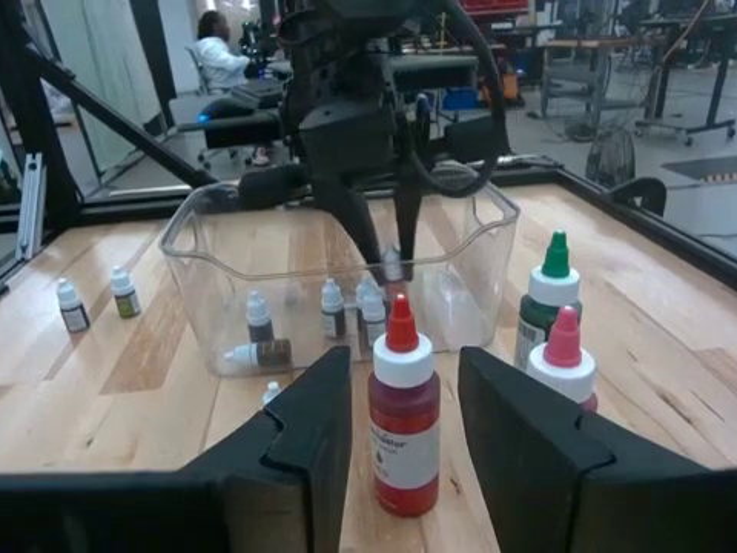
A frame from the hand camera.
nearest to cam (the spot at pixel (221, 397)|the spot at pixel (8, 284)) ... The spot at pixel (221, 397)
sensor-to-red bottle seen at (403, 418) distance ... 0.227 m
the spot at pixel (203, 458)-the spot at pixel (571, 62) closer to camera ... The spot at pixel (203, 458)
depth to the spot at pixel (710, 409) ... 0.321 m
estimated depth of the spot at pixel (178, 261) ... 0.309 m
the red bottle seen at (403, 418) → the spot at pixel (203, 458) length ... 0.175 m
